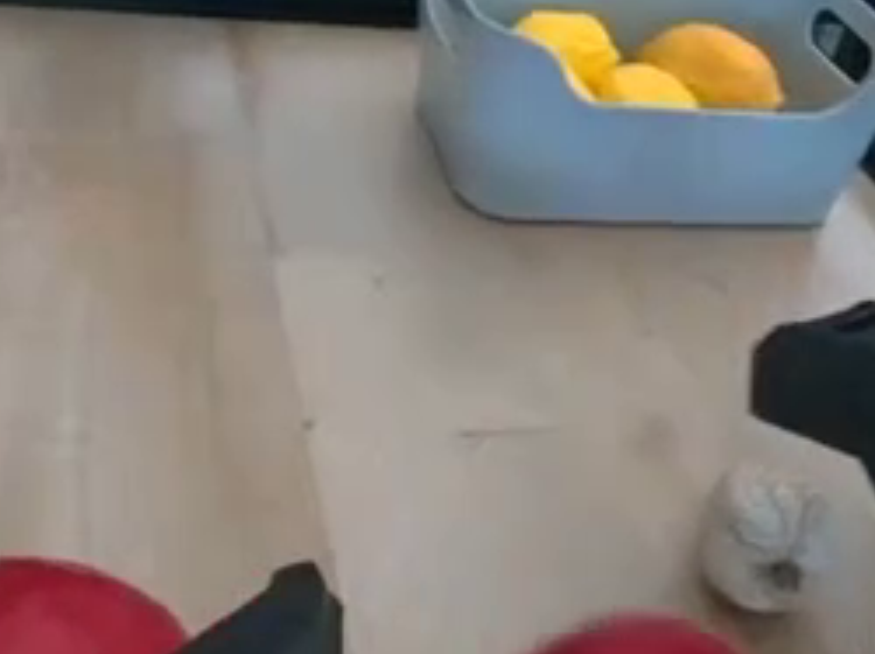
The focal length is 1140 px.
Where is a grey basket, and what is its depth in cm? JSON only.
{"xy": [554, 159], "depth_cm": 44.5}
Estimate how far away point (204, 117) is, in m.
0.489
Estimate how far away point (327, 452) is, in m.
0.348
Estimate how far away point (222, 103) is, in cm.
50.2
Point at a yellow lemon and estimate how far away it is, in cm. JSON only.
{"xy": [701, 50], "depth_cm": 51.8}
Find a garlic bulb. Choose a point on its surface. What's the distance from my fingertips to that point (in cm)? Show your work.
Where the fingertips would meet: at (621, 624), depth ≈ 10.9 cm
Garlic bulb: at (764, 540), depth ≈ 30.9 cm
Ahead = object depth - fingertip depth = 30.9 - 10.9 = 20.0 cm
Right of the fingertips ≈ 5.8 cm
Down from the fingertips ≈ 1.1 cm
Total distance = √(ahead² + right² + down²) = √(20.0² + 5.8² + 1.1²) = 20.9 cm
